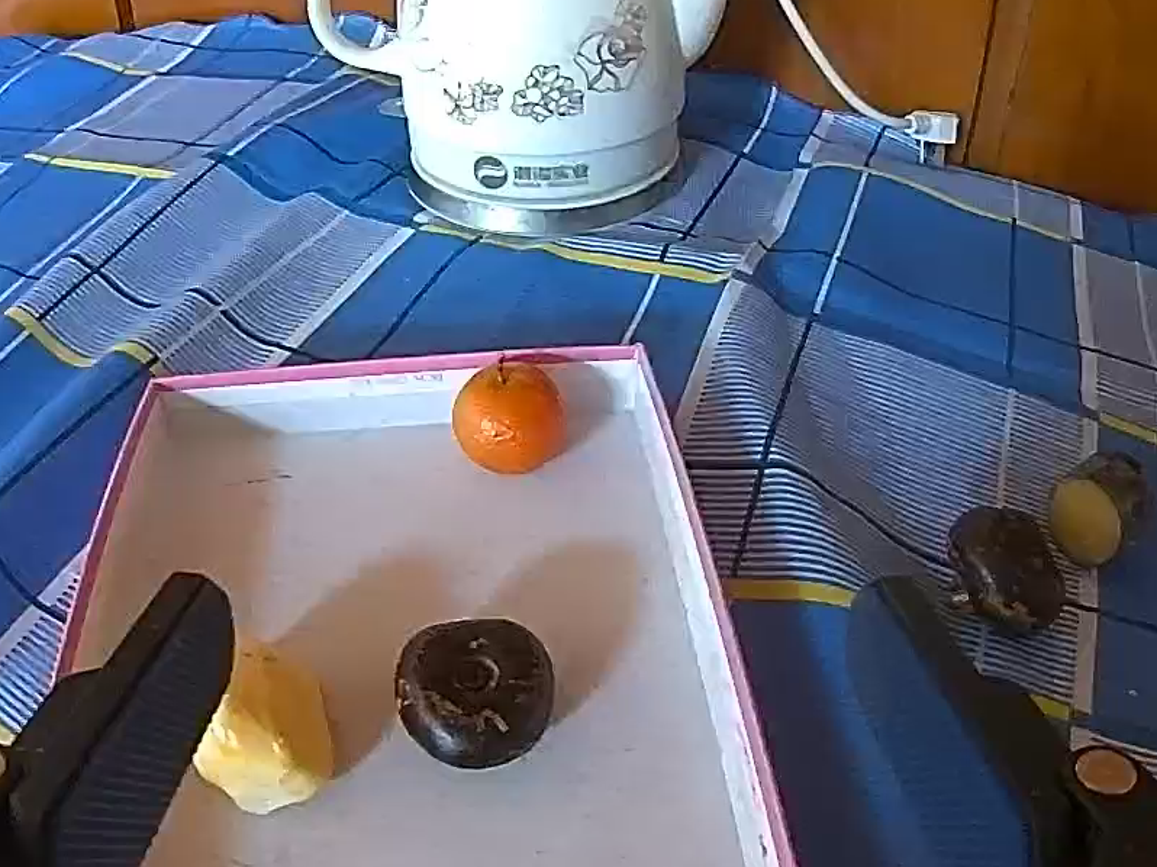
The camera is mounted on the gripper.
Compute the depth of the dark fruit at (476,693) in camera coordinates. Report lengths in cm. Depth: 22.1 cm.
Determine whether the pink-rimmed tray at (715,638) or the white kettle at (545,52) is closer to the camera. The pink-rimmed tray is closer to the camera.
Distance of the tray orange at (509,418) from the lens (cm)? It's roughly 30.1 cm from the lens.
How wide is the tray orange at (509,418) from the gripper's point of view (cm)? Around 4.0 cm across.
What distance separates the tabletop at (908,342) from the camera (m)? The camera is 0.375 m from the tabletop at (908,342).
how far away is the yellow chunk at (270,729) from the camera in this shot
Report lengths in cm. Looks like 20.8 cm.
